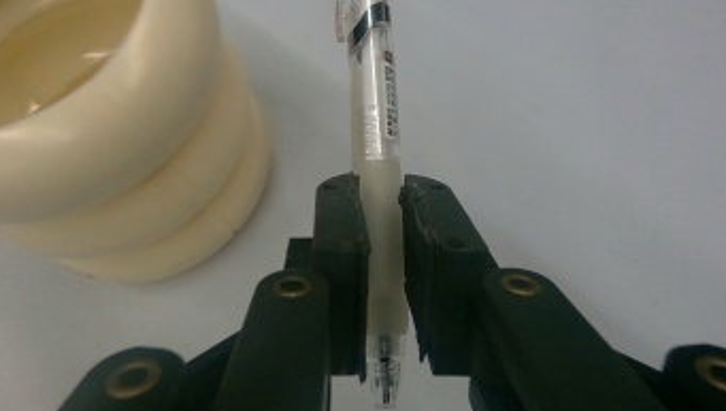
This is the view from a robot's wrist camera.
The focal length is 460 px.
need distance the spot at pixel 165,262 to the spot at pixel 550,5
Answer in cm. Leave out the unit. 21.6
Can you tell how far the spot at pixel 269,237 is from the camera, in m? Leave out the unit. 0.190
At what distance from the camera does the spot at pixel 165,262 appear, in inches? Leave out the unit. 6.4
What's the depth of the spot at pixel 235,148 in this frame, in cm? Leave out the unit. 15.2
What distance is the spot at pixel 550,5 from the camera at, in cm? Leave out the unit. 23.2
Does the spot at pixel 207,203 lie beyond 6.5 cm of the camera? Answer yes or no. yes
